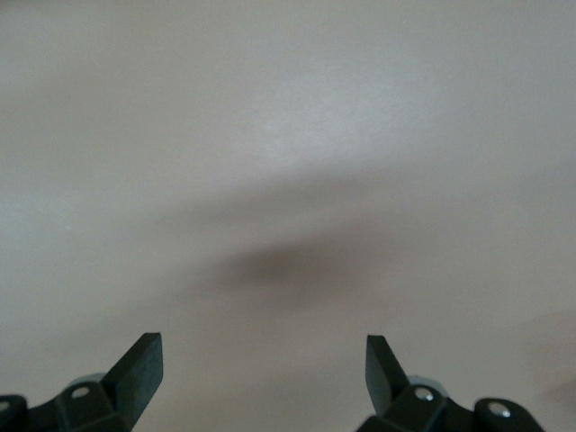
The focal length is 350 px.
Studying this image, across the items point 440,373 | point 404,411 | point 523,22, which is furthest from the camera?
point 440,373

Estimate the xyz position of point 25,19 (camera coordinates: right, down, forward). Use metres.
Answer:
(-0.259, -0.194, 0.339)

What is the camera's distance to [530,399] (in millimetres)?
381

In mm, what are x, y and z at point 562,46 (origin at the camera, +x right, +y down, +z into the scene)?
(254, -159, 322)

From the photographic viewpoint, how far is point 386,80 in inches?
13.15

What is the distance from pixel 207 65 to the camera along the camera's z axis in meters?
0.339

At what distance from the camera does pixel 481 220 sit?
0.352 meters

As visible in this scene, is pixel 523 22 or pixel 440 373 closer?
pixel 523 22

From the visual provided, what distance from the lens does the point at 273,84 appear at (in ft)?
1.114

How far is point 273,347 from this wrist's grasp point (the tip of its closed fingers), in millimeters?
237

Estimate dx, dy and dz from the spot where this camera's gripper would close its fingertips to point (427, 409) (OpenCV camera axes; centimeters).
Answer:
(5.0, -0.5, -6.6)

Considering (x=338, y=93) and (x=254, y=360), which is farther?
(x=254, y=360)

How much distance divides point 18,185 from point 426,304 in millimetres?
451

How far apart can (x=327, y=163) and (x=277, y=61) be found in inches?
4.30

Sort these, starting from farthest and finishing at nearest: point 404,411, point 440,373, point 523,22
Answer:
point 440,373, point 523,22, point 404,411

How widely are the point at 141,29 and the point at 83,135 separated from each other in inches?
4.80

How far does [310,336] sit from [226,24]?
12.98 inches

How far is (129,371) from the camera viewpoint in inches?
4.69

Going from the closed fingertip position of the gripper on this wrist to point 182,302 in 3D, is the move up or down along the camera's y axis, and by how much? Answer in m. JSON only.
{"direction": "down", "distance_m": 0.034}

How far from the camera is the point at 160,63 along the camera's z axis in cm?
34.1

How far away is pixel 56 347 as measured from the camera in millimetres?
396

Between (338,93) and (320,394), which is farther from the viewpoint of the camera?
(320,394)

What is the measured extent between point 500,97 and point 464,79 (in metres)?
0.039

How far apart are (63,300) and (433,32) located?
475mm

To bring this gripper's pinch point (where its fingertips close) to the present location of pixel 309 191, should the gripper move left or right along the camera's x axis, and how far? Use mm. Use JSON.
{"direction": "right", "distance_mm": 30}

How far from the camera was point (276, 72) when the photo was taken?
33.7 centimetres

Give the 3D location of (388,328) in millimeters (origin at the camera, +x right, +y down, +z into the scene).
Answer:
(106, 119, 375)
